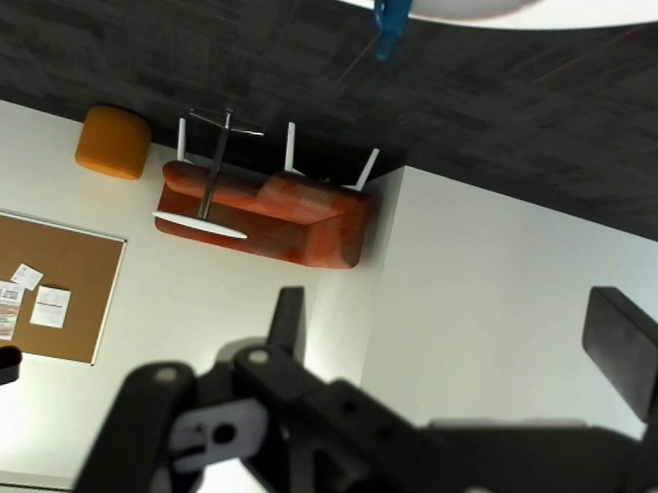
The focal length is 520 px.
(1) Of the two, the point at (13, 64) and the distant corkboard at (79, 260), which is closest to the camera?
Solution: the point at (13, 64)
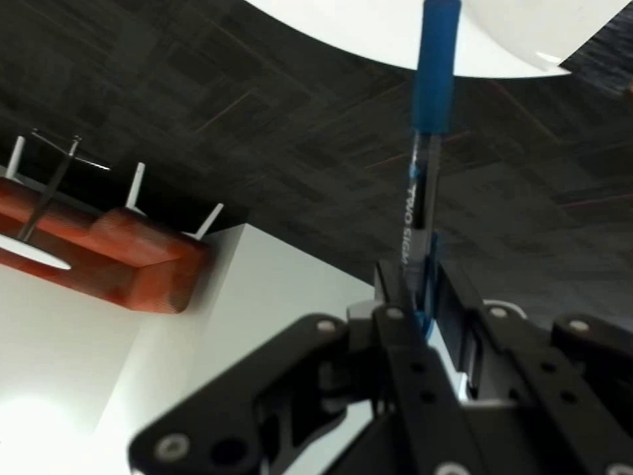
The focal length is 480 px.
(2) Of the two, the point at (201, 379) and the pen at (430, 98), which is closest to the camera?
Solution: the pen at (430, 98)
